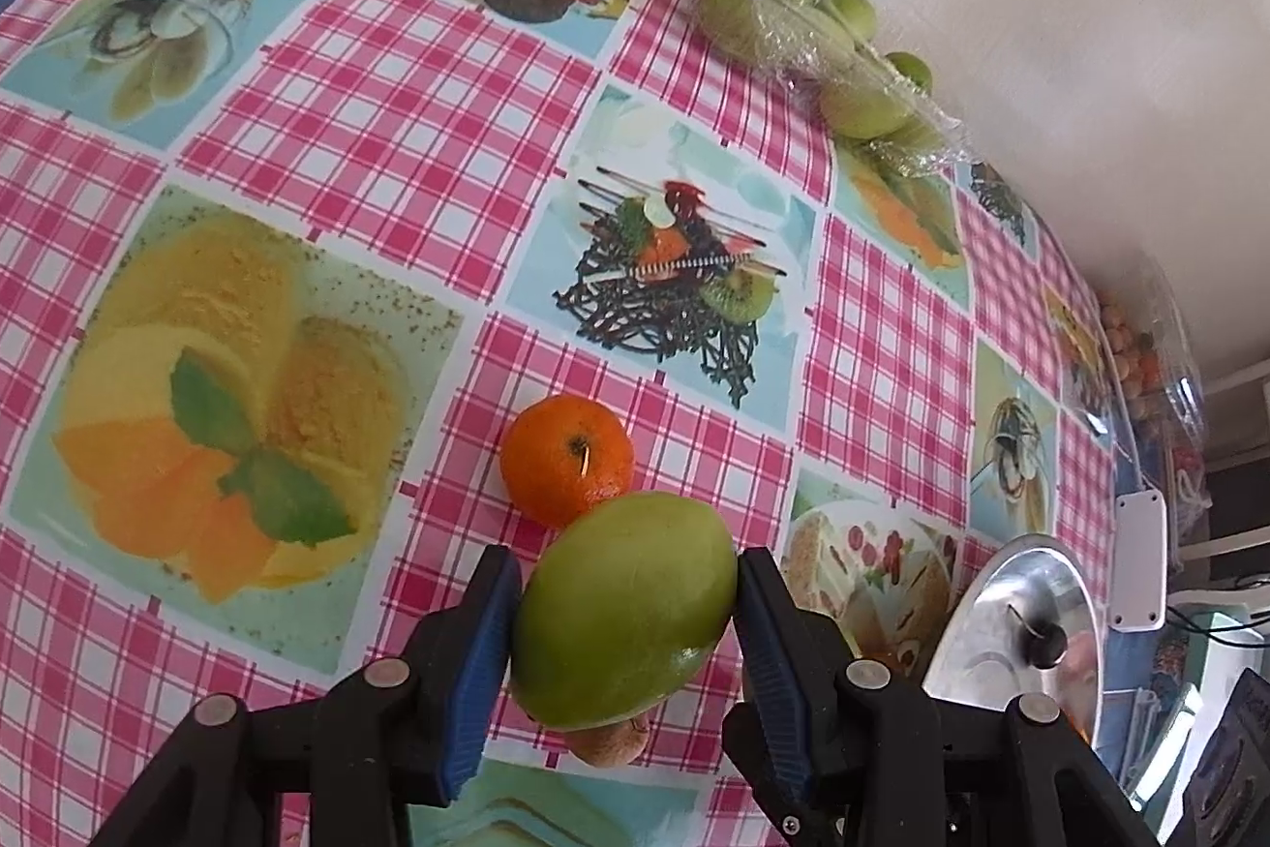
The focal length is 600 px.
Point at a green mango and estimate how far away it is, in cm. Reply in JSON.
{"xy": [622, 609], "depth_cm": 9.7}
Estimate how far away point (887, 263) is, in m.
0.280
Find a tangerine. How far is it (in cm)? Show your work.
Location: (567, 460)
Edge pixels: (507, 489), (622, 423)
Apparent size = √((622 - 507)² + (489 - 423)²) = 133 px
Real size ≈ 3.6 cm
Depth = focal length · real size / apparent size = 600 · 3.6 / 133 = 16.2 cm
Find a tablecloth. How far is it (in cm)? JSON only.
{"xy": [377, 109], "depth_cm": 18.1}
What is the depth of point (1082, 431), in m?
0.359
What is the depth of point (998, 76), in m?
0.330
